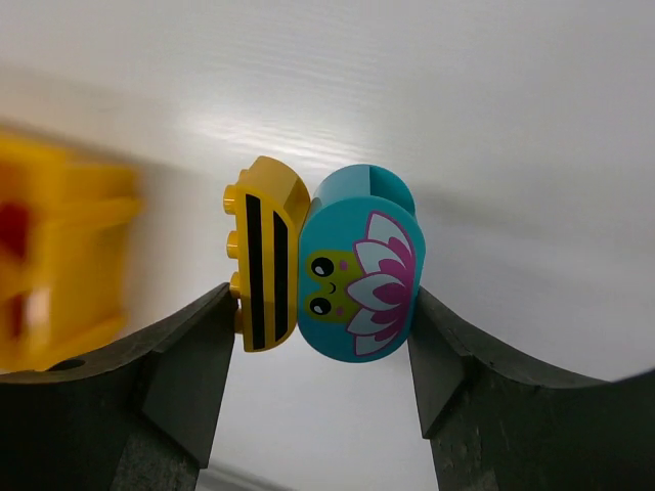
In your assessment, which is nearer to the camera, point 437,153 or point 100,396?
point 100,396

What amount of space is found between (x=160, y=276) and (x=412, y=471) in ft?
0.743

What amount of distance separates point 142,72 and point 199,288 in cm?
15.4

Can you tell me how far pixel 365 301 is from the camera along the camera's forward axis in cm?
12.7

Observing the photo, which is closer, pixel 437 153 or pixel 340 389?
pixel 437 153

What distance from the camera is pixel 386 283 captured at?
0.404 feet

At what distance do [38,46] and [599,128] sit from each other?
0.373 meters

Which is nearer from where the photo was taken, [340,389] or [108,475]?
[108,475]

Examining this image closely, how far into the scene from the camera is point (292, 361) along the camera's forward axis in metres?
0.282

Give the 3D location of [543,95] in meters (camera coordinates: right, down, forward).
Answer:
(0.119, -0.084, 0.228)

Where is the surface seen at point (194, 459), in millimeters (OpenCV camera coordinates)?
(-37, 57, 104)

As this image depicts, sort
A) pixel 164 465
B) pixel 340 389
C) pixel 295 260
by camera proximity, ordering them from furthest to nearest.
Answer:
pixel 340 389 > pixel 295 260 > pixel 164 465

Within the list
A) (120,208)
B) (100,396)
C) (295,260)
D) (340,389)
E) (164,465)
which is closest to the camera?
(100,396)

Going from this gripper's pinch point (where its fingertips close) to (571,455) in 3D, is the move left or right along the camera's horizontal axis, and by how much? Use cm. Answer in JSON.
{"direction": "right", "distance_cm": 3.5}

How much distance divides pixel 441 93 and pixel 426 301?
162mm

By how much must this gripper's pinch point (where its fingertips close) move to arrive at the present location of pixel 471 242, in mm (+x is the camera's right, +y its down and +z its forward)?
(89, -19, 99)

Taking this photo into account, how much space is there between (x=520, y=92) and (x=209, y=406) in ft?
0.747

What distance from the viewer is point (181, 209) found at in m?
0.280

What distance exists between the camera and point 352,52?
0.801 feet

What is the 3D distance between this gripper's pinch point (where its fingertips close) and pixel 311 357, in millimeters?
144

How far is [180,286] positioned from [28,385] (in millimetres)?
252

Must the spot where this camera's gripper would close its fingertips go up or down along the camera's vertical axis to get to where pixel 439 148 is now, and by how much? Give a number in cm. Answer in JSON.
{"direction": "up", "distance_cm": 7.6}

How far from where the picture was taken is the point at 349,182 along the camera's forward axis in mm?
126

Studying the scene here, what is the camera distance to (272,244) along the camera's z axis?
0.120m

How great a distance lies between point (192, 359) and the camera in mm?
102

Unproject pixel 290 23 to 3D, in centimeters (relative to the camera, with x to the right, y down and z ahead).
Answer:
(-2.9, -13.7, 24.8)

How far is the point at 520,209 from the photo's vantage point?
0.240 meters
